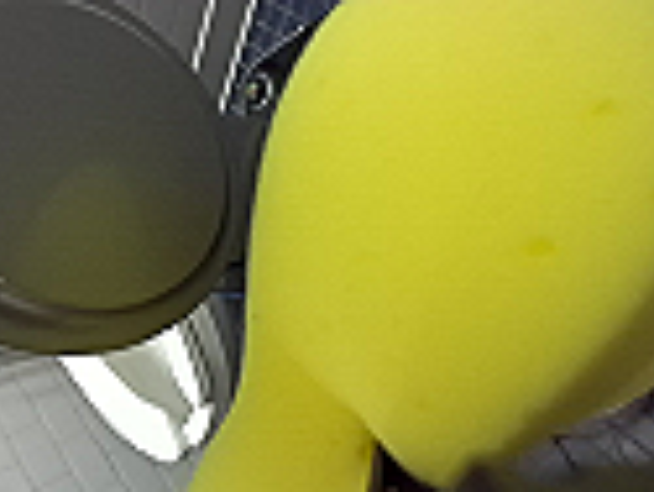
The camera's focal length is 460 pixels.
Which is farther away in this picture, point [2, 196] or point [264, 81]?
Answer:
point [264, 81]
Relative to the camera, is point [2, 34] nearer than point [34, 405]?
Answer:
yes
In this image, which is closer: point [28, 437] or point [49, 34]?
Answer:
point [49, 34]
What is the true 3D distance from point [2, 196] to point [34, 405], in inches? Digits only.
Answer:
51.4
